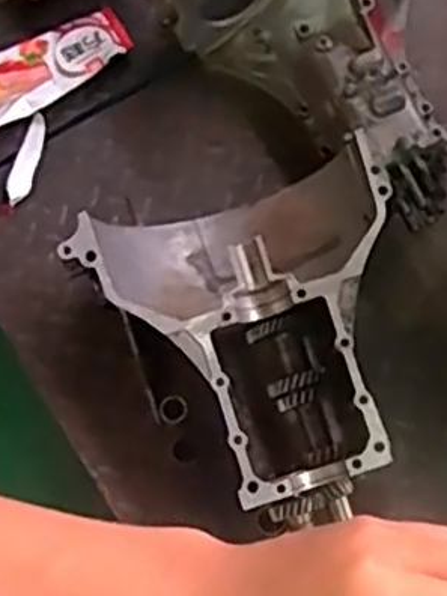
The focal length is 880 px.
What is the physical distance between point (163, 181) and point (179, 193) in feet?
0.074

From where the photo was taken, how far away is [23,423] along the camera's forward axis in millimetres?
1479

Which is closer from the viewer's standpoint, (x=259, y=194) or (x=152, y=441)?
(x=152, y=441)

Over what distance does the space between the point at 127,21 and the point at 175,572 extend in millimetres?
795

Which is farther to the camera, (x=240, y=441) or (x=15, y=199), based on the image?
(x=15, y=199)

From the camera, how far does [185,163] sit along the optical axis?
37.52 inches

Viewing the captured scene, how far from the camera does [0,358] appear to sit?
4.921ft

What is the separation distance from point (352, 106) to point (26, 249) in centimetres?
36.1

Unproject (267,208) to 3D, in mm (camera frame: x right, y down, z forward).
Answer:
(45, -91, 913)

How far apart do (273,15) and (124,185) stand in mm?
230

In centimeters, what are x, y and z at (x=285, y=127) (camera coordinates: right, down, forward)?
(6.6, -17.9, 94.5)

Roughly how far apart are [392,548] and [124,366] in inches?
22.21

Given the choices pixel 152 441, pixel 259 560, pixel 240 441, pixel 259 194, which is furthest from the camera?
pixel 259 194

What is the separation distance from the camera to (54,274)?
918 millimetres

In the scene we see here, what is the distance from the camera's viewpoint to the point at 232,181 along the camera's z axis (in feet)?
3.103

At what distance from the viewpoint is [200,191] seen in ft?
3.089

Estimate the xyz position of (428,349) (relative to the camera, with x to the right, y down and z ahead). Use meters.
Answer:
(0.207, 0.052, 0.877)

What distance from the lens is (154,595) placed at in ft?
1.215

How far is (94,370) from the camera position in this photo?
885 mm

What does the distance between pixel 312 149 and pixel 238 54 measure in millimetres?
125

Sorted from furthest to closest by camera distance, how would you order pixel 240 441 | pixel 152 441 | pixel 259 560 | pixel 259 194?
pixel 259 194, pixel 152 441, pixel 240 441, pixel 259 560

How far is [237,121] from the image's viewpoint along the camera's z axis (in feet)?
3.136
